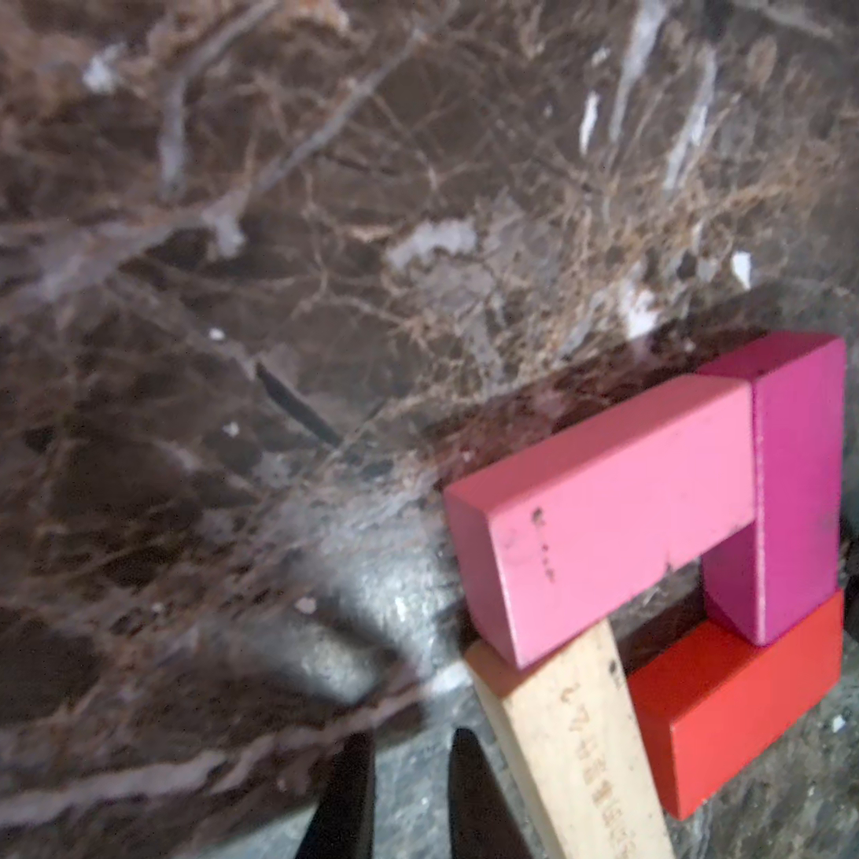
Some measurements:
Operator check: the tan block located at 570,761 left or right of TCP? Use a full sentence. With respect to the fingers, the tan block located at 570,761 is located on the right.
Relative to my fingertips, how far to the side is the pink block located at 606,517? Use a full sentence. The left/right displacement of the pink block located at 606,517 relative to the tool tip is 34 mm right.
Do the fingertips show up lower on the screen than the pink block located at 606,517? Yes.
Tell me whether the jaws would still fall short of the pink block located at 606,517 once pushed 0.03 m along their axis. no
